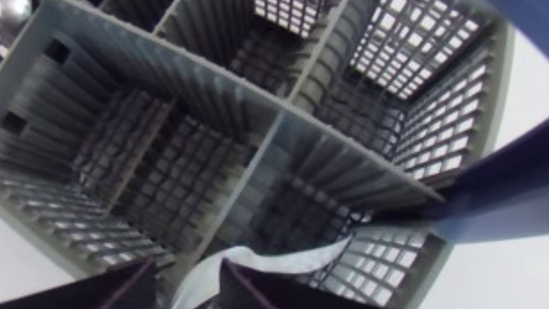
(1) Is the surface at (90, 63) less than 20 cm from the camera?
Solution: Yes.
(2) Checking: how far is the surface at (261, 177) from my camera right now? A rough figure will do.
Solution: About 13 cm.
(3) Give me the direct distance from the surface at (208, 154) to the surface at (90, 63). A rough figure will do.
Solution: About 8 cm.
